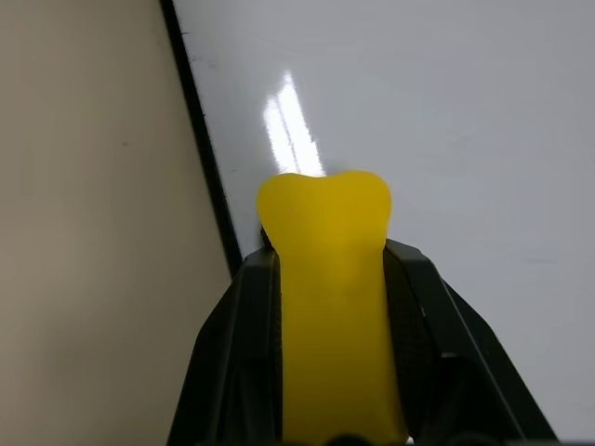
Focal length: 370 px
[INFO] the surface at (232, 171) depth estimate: 0.12 m
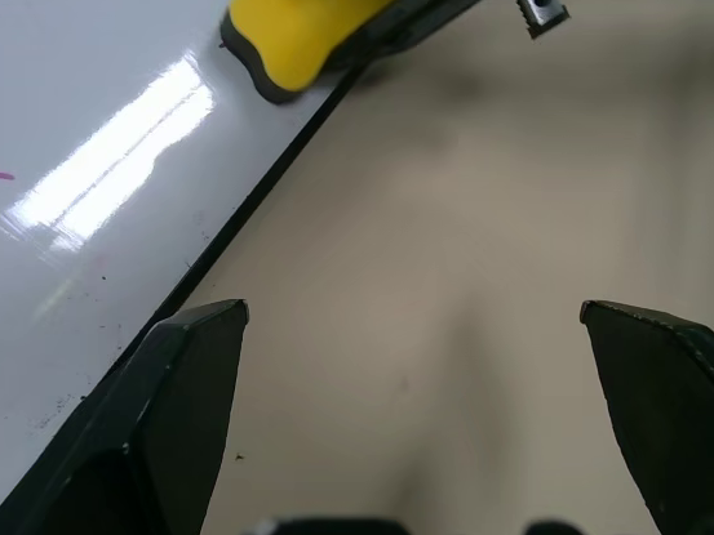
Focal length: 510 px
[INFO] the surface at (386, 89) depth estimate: 0.23 m
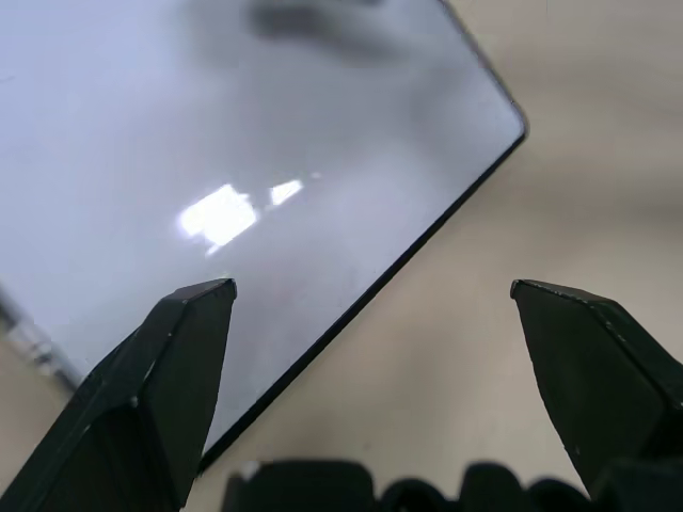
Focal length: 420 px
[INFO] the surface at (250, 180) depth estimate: 0.18 m
